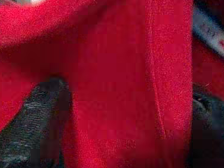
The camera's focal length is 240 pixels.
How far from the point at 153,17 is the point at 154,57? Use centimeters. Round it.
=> 1 centimeter
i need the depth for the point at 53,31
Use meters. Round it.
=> 0.08 meters
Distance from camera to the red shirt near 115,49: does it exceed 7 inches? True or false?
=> False
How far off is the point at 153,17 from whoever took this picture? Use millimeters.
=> 66 millimeters
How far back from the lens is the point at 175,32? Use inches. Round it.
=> 3 inches
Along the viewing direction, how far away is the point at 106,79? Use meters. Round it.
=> 0.09 meters
